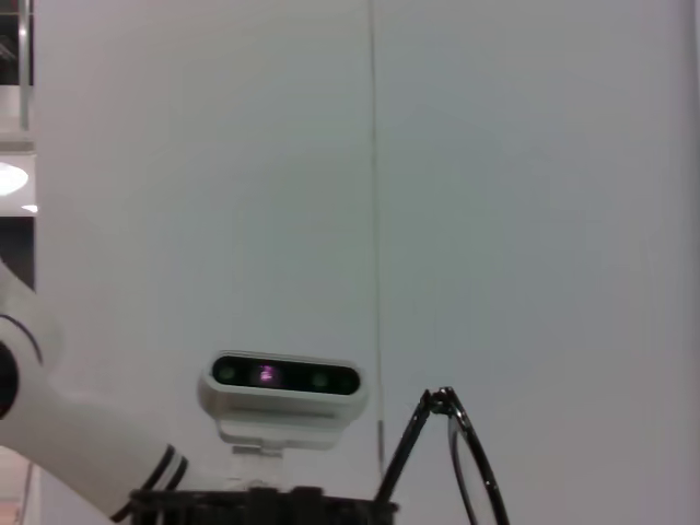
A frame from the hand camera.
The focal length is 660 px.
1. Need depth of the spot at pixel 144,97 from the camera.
0.718 m
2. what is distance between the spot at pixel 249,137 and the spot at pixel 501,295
0.322 m
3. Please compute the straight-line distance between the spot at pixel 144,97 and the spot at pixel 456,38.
0.340 m
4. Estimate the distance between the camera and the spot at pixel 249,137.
0.717 m
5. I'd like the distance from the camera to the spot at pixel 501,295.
0.720 m
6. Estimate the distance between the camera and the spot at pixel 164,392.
0.712 m
